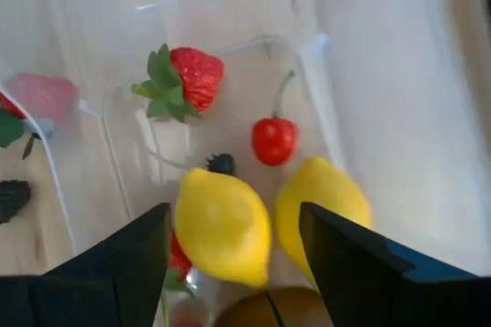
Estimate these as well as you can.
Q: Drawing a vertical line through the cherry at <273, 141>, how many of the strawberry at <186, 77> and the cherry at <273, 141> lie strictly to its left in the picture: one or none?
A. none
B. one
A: B.
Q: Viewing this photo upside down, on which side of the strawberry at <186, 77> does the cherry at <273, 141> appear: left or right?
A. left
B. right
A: A.
